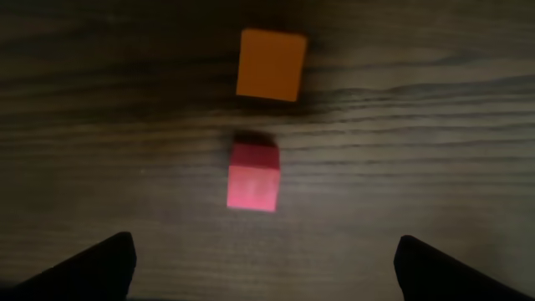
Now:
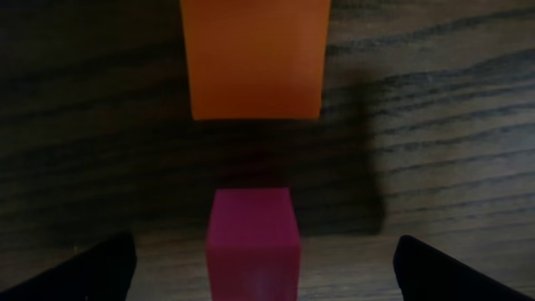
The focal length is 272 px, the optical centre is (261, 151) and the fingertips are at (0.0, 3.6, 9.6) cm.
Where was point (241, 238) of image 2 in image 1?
[247, 165]
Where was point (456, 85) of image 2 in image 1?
[381, 97]
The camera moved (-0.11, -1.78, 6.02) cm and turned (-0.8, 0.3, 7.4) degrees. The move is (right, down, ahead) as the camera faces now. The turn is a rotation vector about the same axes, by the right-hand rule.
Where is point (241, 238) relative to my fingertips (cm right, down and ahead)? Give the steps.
Same point in image 1: (247, 165)
Lens distortion: small
Without the rotation = (247, 165) rotated by (0.8, -0.3, -7.4) degrees = (247, 163)
Disparity in y = 163 - 238 = -75 px
Pixels from centre = 163 - 151 = 12 px
Depth = (focal length · move down - pixels from centre · move ahead) / disparity = (272 · (-1.78) - 12 · 6.02) / (-75) = (-484.16 - 72.24) / (-75) = -556.4 / (-75) = 7.4 cm
Right of the camera = (x - centre x) · depth / focal length = (241 - 261) · 7.4 / 272 = -0.5 cm
Down from the camera = (y - centre y) · depth / focal length = (238 - 151) · 7.4 / 272 = 2.4 cm
From the fingertips = (right, down, depth) - fingertips = (-0.5, 2.4, 7.4) - (0.0, 3.6, 9.6) = (-0.5, -1.2, -2.2) cm
Would closing now pinch that exact spot? no
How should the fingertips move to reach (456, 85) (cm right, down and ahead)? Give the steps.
Same point in image 1: (381, 97)
Lens distortion: small
Without the rotation = (381, 97) rotated by (0.8, -0.3, -7.4) degrees = (371, 78)
Disparity in x = 371 - 456 = -85 px
Pixels from centre = 371 - 261 = 110 px
Depth = (focal length · move right - pixels from centre · move ahead) / disparity = (272 · (-0.11) - 110 · 6.02) / (-85) = (-29.92 - 662.2) / (-85) = -692.12 / (-85) = 8.1 cm
Right of the camera = (x - centre x) · depth / focal length = (456 - 261) · 8.1 / 272 = 5.8 cm
Down from the camera = (y - centre y) · depth / focal length = (85 - 151) · 8.1 / 272 = -2.0 cm
From the fingertips = (right, down, depth) - fingertips = (5.8, -2.0, 8.1) - (0.0, 3.6, 9.6) = (5.8, -5.6, -1.5) cm
Would closing now pinch that exact spot? no
